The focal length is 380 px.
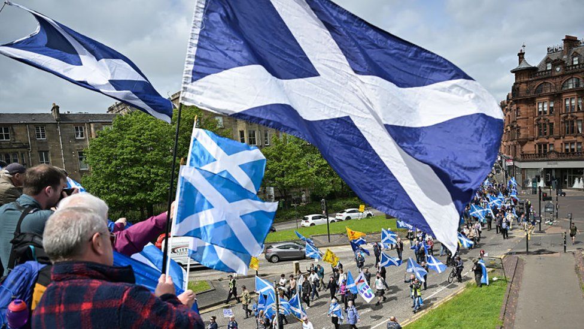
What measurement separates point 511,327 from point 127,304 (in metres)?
17.7

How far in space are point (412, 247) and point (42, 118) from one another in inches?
1912

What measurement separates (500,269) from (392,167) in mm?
22400

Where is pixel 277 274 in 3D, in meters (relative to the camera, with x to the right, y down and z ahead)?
(-0.99, 7.67, 26.88)

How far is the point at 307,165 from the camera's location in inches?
2127

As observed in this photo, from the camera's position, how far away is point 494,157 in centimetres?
453

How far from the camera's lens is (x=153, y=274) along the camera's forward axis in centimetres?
563

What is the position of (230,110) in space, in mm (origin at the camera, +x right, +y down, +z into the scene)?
(-703, -617, 4395)

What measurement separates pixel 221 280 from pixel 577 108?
6244cm

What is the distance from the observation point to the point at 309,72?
16.1ft

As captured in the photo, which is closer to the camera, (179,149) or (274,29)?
(274,29)

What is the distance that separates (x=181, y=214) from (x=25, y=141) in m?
54.8

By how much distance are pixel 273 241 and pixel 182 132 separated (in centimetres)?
1886

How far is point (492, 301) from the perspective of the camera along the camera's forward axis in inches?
712

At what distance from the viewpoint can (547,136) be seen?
64688 millimetres

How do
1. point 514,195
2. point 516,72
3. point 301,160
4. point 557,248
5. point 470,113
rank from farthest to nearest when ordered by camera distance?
point 516,72, point 301,160, point 514,195, point 557,248, point 470,113

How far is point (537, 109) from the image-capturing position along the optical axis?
65.8 metres

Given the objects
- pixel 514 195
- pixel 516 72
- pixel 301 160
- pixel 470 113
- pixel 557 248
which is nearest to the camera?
pixel 470 113

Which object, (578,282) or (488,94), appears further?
(578,282)

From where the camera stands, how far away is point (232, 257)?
18.0 ft

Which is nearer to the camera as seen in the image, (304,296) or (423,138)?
(423,138)

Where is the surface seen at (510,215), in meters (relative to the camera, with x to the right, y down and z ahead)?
(19.49, 4.53, 34.19)

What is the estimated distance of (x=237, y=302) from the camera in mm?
22703
